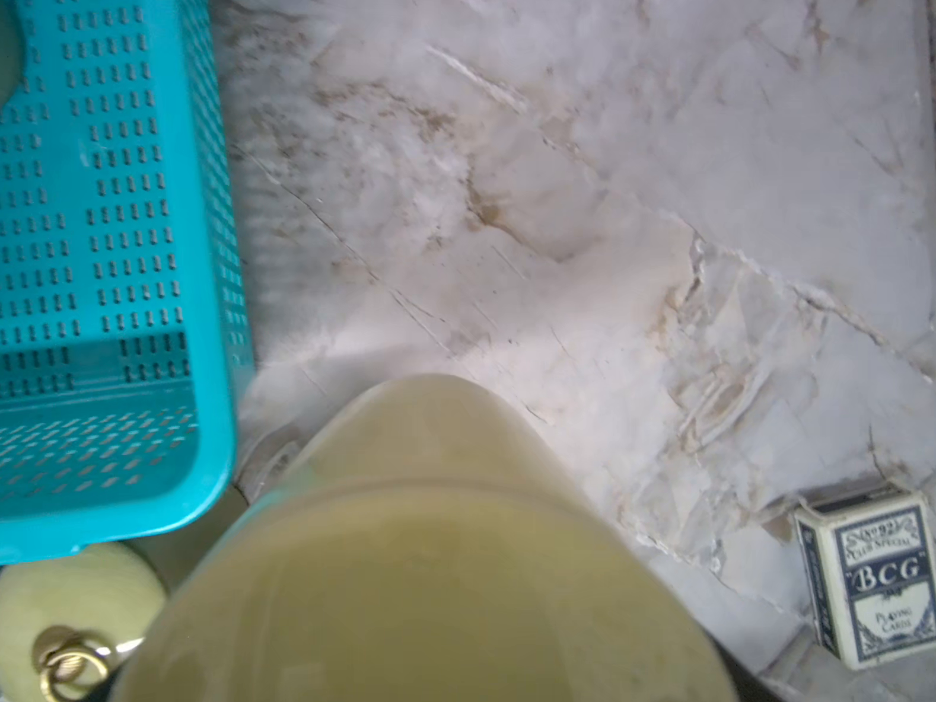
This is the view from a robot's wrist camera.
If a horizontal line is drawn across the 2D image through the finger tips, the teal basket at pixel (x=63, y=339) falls above it.
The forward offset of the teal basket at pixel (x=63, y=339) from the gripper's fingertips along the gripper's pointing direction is 0.156 m.
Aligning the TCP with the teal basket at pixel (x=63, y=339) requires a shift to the left.
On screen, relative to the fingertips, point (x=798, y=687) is lower.
